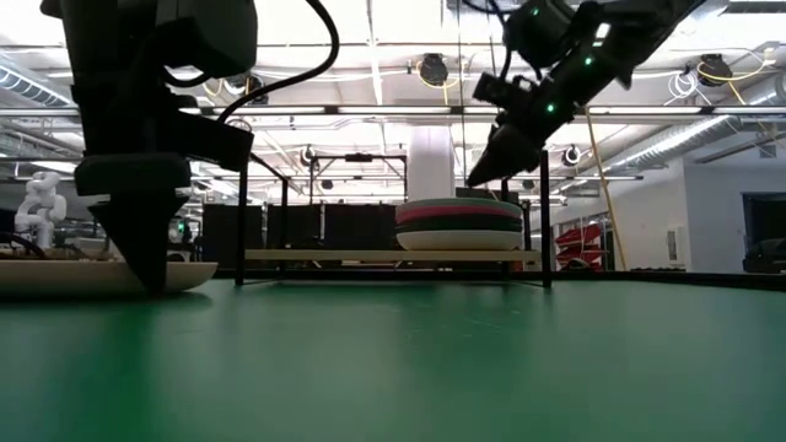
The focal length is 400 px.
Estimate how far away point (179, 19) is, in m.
0.232
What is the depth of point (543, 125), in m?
0.466
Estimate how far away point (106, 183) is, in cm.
21.2
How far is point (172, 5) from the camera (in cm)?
23.0
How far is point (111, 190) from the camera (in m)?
0.214
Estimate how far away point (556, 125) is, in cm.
47.0
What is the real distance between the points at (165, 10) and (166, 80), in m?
0.074
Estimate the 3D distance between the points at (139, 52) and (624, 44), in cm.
45.8
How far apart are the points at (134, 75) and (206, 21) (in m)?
0.078
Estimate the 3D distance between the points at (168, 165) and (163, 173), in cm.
0.6
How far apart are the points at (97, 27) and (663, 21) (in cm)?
50.0
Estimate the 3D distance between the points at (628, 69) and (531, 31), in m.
0.112
